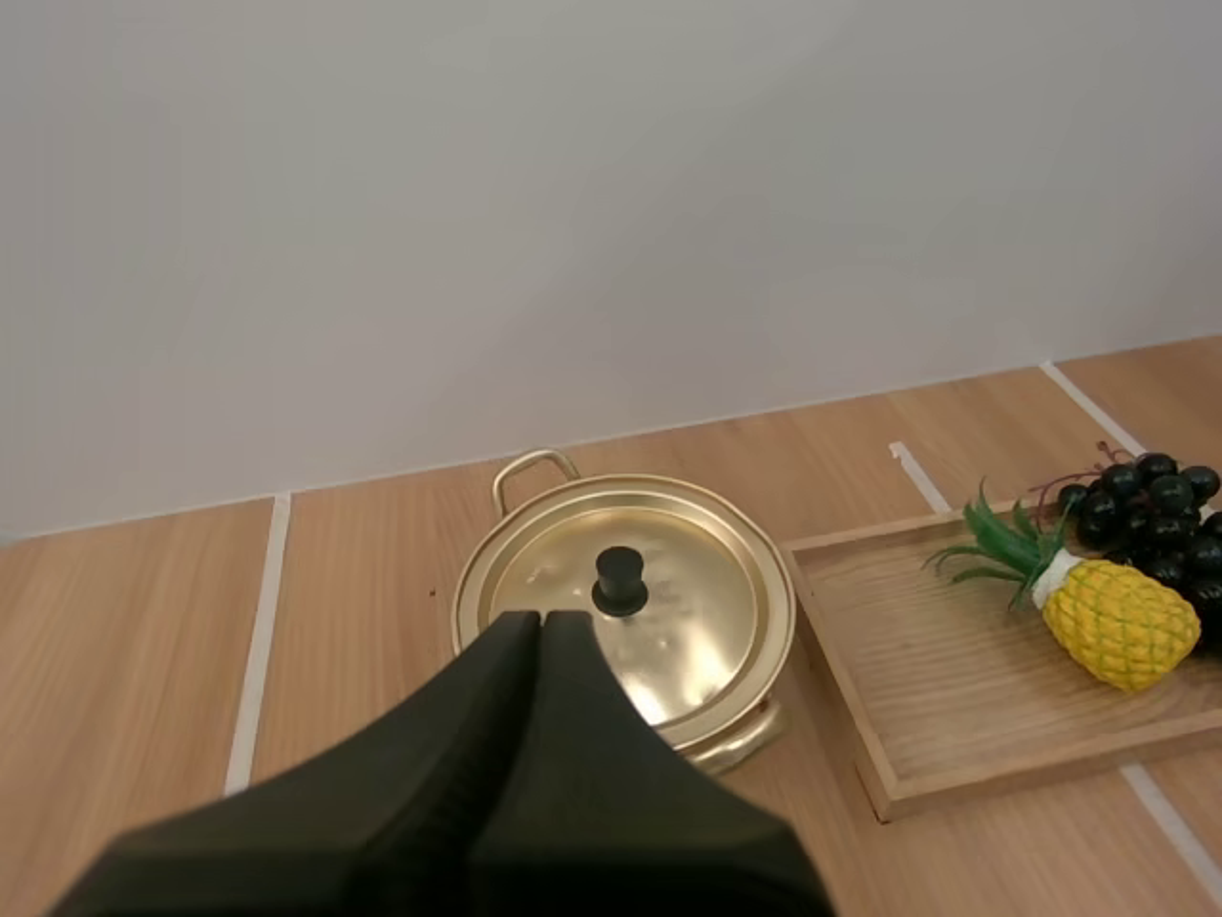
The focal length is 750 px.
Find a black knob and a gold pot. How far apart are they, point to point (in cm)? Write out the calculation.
Black knob: pixel (621, 593), depth ≈ 35.2 cm
Gold pot: pixel (684, 591), depth ≈ 37.2 cm
Difference across the image ≈ 3.1 cm
Depth difference = 37.2 - 35.2 = 2.0 cm
Straight-line distance = √(difference across the image² + depth difference²) = √(3.1² + 2.0²) = 3.7 cm
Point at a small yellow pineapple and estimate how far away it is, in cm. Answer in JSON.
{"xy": [1127, 629], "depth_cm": 36.1}
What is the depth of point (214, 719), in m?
0.411
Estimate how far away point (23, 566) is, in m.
0.497
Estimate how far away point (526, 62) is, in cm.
38.0
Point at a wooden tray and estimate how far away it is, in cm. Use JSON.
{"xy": [965, 698], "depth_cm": 39.2}
